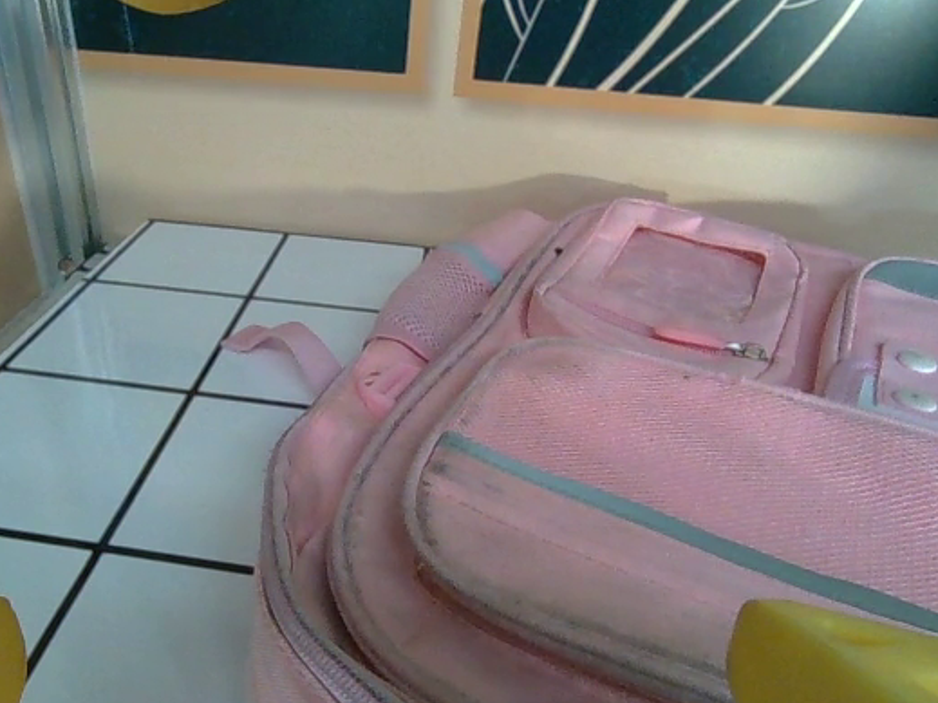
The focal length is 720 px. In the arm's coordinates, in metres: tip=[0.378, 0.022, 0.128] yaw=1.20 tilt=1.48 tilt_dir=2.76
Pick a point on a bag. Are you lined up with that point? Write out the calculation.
Bag: at (622, 421)
Going straight down, the gripper lands: below the image
Gap right in the image ≈ 0.091 m
Gap up in the image ≈ 0.141 m
Image right, in the arm's axes = (cos(yaw), sin(yaw)) = (cos(1.20), sin(1.20)) = (0.362, 0.932)
Image up, in the arm's axes = (-sin(yaw), cos(yaw)) = (-0.932, 0.362)
Move = gap right × image right + gap up × image up = 0.091 × (0.362, 0.932) + 0.141 × (-0.932, 0.362) = (-0.098, 0.136) m
Goal = tip + move = (0.378, 0.022) + (-0.098, 0.136) = (0.280, 0.158) m
Length of the move = √((-0.098)² + 0.136²) = 0.168 m
Lined up (within 0.02 m)? 0.168 ≥ 0.02, so no
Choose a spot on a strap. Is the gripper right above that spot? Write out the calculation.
Strap: at (291, 337)
Going straight down, the gripper lands: below the image
Gap right in the image ≈ -0.035 m
Gap up in the image ≈ 0.278 m
Image right, in the arm's axes = (cos(yaw), sin(yaw)) = (cos(1.20), sin(1.20)) = (0.362, 0.932)
Image up, in the arm's axes = (-sin(yaw), cos(yaw)) = (-0.932, 0.362)
Move = gap right × image right + gap up × image up = -0.035 × (0.362, 0.932) + 0.278 × (-0.932, 0.362) = (-0.272, 0.068) m
Goal = tip + move = (0.378, 0.022) + (-0.272, 0.068) = (0.106, 0.090) m
Length of the move = √((-0.272)² + 0.068²) = 0.280 m
Lined up (within 0.02 m)? 0.280 ≥ 0.02, so no
